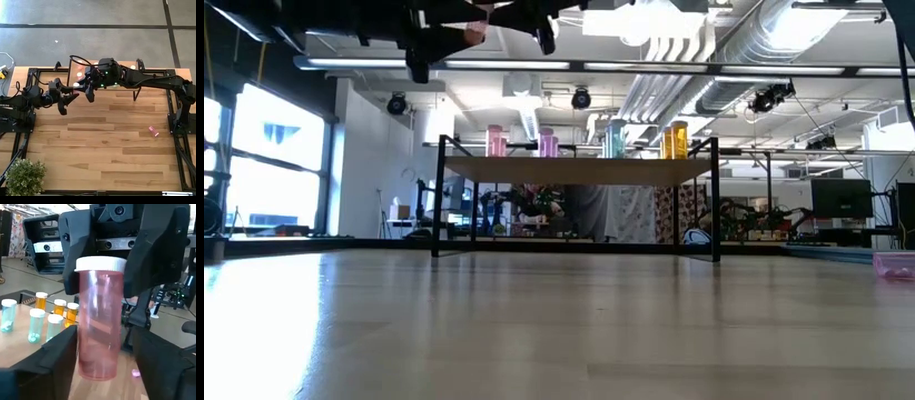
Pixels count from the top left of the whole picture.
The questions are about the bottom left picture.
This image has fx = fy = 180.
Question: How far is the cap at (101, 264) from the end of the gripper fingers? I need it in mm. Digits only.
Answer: 43

